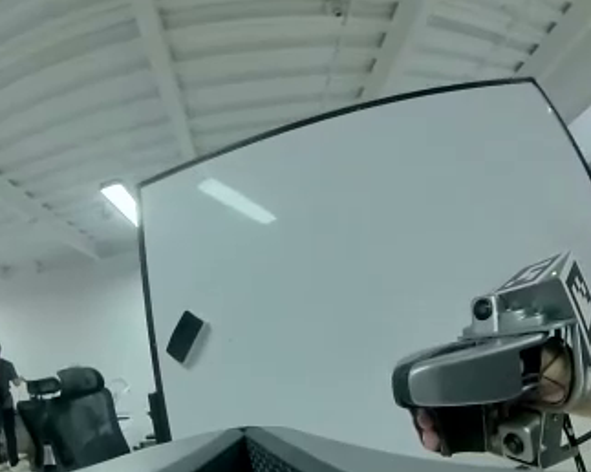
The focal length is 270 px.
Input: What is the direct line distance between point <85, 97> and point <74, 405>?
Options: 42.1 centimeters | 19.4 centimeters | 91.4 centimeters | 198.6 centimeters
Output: 198.6 centimeters
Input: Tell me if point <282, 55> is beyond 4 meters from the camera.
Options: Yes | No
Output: No
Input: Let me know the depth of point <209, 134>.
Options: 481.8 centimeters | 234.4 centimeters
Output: 234.4 centimeters
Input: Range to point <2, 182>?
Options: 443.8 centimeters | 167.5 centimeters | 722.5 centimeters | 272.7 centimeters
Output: 167.5 centimeters
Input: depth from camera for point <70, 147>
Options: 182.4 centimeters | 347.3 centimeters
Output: 182.4 centimeters
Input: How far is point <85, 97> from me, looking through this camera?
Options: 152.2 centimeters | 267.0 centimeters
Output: 152.2 centimeters
